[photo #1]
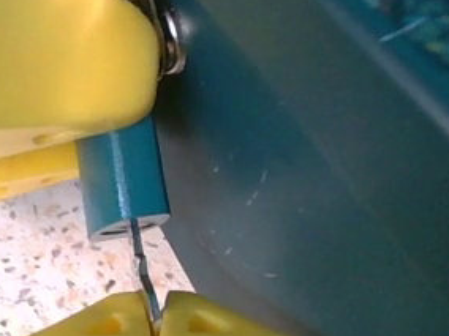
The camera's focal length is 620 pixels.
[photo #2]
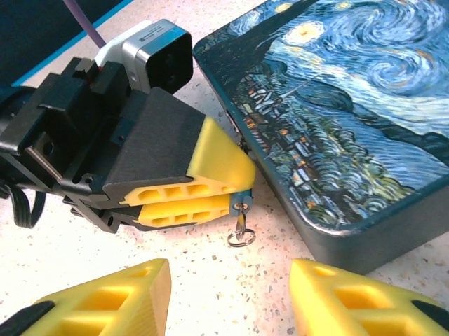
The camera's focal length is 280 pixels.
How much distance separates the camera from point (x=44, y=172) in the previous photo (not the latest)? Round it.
10cm.
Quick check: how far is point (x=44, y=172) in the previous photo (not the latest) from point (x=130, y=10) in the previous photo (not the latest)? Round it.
3cm.
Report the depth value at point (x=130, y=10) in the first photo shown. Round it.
8cm.
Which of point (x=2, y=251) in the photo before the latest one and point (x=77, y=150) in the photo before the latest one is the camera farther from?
Point (x=2, y=251) in the photo before the latest one.
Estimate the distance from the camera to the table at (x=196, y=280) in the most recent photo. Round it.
18cm.
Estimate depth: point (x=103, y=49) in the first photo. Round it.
8cm.
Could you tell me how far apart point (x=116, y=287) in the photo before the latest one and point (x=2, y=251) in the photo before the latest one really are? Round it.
4cm.
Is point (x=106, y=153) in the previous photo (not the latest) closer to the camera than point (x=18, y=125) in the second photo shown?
Yes.
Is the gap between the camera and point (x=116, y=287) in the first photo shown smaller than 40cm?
Yes.
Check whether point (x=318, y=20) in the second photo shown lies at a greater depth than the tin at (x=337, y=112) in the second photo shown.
Yes.
